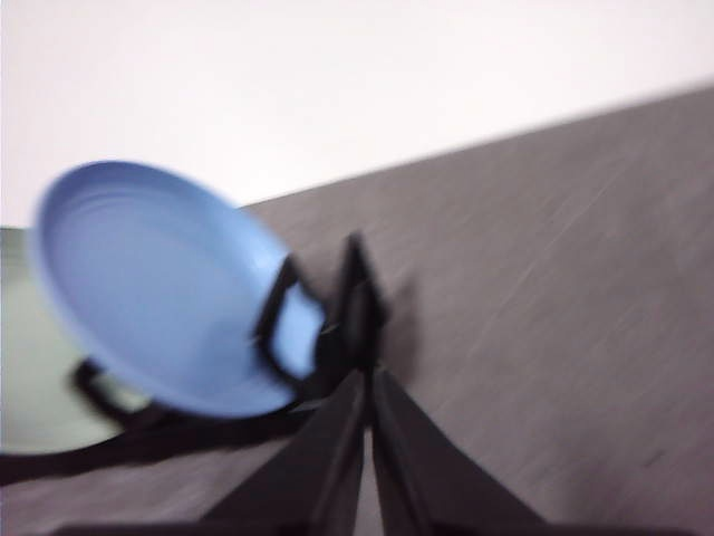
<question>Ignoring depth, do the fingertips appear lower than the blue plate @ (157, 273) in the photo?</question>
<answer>yes</answer>
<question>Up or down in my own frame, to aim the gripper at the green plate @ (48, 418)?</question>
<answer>down</answer>
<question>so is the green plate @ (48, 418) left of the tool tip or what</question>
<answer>yes</answer>
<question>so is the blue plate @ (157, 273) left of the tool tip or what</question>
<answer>yes</answer>
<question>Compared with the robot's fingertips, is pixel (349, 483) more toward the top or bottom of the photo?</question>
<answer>bottom</answer>
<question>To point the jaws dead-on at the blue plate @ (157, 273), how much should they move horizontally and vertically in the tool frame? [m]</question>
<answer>left by 0.144 meters / down by 0.058 meters</answer>
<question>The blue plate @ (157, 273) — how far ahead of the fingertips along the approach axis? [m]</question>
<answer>0.219 meters</answer>
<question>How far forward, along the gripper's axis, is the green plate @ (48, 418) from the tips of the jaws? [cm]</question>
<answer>17.4 centimeters</answer>
